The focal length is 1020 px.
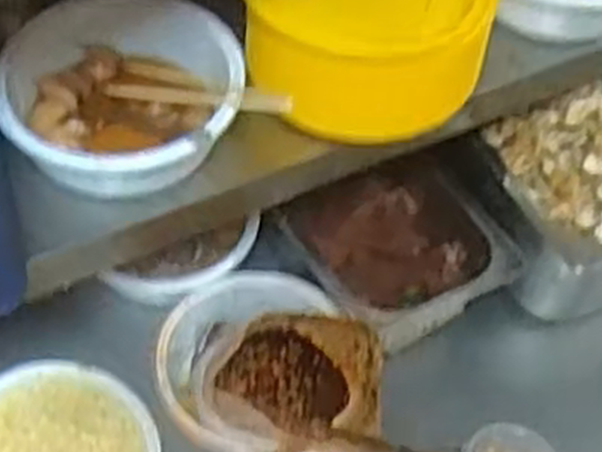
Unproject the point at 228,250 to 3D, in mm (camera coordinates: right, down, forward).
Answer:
(-66, 22, 929)

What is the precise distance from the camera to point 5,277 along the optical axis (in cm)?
62.5

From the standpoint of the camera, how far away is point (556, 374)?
93.9 centimetres

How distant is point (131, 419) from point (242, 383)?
9.4 cm

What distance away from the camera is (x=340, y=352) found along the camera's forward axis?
0.84 meters

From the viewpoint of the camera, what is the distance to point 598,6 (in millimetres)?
809

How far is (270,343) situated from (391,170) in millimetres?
226

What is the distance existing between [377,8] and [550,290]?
32.5 centimetres

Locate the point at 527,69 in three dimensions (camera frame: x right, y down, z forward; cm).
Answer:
(16.5, -11.5, 80.9)

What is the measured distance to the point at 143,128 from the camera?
2.444 feet

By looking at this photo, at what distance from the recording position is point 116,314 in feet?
3.17

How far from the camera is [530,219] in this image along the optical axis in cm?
87.2

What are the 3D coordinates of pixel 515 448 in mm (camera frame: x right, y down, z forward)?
(167, 177, 828)

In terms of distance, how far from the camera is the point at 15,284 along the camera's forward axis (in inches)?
24.95

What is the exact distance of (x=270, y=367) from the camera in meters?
0.83
